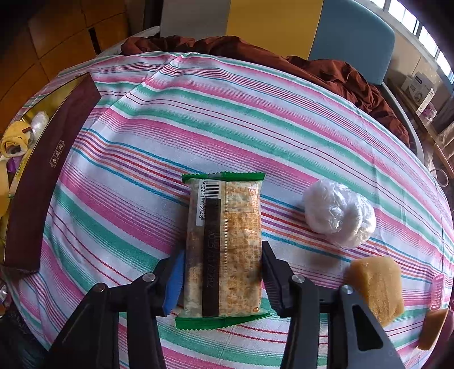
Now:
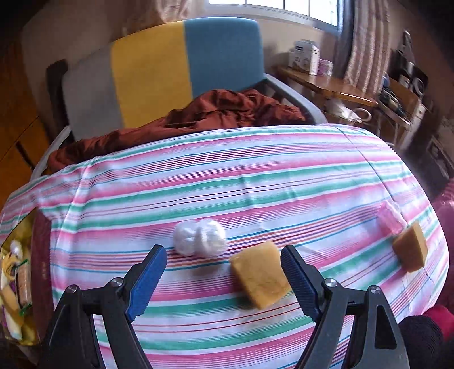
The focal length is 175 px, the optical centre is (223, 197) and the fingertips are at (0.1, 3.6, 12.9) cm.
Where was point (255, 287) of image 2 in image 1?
[374, 310]
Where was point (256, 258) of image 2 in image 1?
[384, 275]
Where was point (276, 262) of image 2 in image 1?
[397, 289]
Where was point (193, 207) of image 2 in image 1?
[327, 168]
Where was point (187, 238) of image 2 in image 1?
[337, 208]
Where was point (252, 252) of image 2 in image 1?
[383, 267]
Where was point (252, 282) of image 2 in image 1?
[374, 301]
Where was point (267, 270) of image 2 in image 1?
[389, 293]
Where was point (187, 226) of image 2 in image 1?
[340, 194]
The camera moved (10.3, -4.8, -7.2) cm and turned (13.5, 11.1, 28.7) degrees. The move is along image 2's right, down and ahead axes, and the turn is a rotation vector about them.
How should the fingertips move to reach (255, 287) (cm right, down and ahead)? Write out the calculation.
Same point in image 1: (374, 310)
Lens distortion: too large to triangulate
Estimated depth ≈ 15.7 cm
Right of the camera ≈ 3.3 cm
Down from the camera ≈ 9.0 cm
Offset = (right, down, depth) − fingertips = (3.3, 9.0, 15.7) − (0.1, 3.6, 12.9) = (3.2, 5.4, 2.8) cm
Would closing now pinch that exact spot? no
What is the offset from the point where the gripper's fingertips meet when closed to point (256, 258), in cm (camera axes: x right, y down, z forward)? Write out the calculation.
Same point in image 1: (384, 275)
Lens distortion: too large to triangulate
Estimated depth ≈ 17.8 cm
Right of the camera ≈ 3.6 cm
Down from the camera ≈ 6.5 cm
Offset = (right, down, depth) − fingertips = (3.6, 6.5, 17.8) − (0.1, 3.6, 12.9) = (3.5, 2.9, 4.9) cm
Would closing now pinch that exact spot? no
